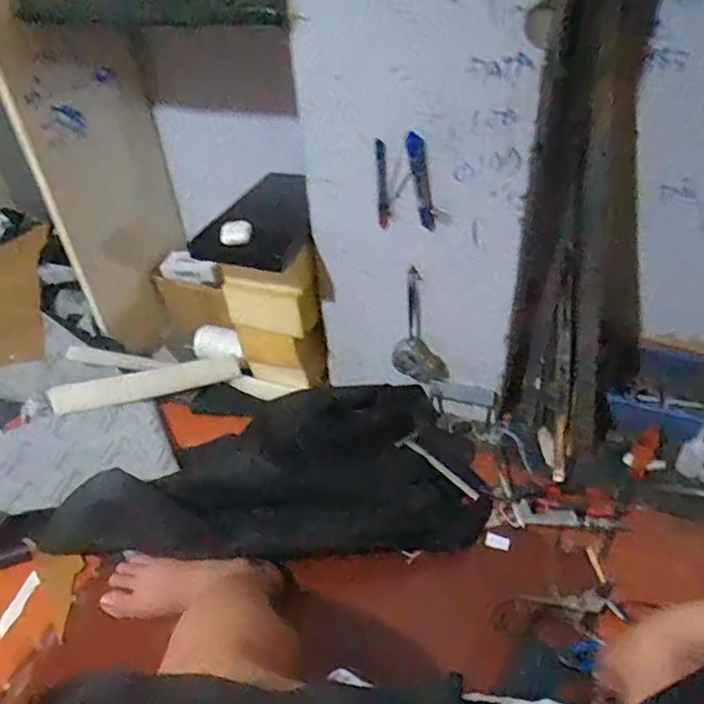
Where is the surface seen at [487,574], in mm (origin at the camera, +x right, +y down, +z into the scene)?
(193, 316, 853)

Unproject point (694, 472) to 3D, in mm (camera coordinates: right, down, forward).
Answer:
(538, 189, 943)

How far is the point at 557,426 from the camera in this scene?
1.02m

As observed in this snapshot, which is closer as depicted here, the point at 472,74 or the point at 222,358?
the point at 472,74

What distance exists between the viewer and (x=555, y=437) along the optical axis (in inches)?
40.04

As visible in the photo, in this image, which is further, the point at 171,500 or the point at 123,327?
the point at 123,327

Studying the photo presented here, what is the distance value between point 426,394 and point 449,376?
0.250 ft

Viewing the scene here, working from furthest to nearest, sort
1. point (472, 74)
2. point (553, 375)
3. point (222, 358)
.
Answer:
point (222, 358) → point (553, 375) → point (472, 74)

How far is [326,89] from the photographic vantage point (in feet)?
2.60

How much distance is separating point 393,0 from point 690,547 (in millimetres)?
832

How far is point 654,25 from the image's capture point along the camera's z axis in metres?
0.81

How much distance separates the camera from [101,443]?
3.373ft

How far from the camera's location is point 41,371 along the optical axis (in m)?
1.14

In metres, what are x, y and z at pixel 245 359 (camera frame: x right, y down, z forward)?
(-0.203, 0.015, 1.148)

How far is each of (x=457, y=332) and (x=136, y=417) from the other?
585 mm

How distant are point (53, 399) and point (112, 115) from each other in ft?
1.81

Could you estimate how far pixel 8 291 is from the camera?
118.2 centimetres

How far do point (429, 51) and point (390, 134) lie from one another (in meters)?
0.11

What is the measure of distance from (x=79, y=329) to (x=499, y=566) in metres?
0.88

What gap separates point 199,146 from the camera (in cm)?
119.9

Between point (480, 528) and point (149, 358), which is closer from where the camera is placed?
point (480, 528)

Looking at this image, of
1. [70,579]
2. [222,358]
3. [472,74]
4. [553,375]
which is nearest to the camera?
[472,74]

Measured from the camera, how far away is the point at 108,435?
1.04m
